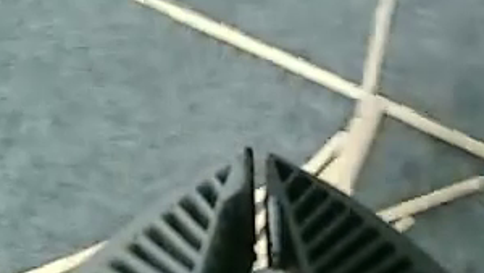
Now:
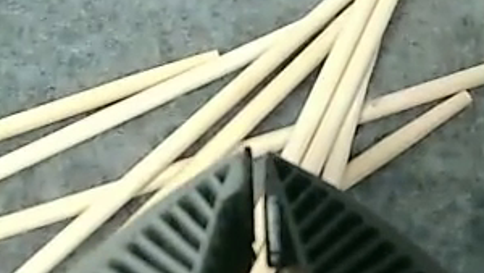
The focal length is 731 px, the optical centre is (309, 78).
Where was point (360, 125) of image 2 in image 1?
hidden
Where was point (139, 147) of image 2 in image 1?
hidden
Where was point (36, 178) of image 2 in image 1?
out of view
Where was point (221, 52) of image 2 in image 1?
hidden
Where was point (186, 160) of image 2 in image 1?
hidden
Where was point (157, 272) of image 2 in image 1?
on the gripper
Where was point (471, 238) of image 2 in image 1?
out of view
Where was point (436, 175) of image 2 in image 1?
hidden
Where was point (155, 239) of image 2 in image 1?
on the gripper
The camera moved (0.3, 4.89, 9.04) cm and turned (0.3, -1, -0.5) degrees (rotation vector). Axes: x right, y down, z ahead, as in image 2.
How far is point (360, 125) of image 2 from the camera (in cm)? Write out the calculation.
In image 1: hidden, so can't triangulate
Estimated depth ≈ 17.3 cm
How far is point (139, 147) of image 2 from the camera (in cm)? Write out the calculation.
In image 1: hidden, so can't triangulate
Estimated depth ≈ 16.9 cm
